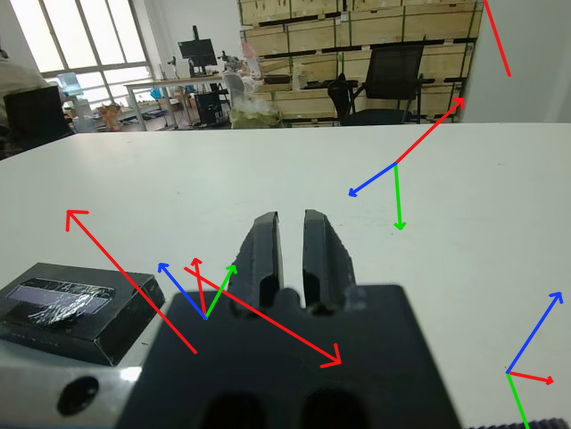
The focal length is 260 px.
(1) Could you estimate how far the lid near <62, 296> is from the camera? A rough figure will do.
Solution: 0.18 m.
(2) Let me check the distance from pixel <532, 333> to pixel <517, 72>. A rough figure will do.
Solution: 2.64 m.
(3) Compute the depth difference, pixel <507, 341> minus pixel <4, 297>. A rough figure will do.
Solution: -0.03 m.
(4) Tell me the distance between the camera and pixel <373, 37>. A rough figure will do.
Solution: 2.44 m.
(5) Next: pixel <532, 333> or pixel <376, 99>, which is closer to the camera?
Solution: Pixel <532, 333>.
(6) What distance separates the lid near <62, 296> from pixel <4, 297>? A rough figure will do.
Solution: 0.05 m.
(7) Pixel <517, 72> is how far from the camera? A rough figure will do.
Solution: 1.92 m.
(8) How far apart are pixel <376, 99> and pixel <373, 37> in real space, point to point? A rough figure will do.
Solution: 0.57 m.
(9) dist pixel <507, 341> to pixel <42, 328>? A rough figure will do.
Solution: 0.29 m.
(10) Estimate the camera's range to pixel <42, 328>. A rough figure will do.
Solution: 0.16 m.
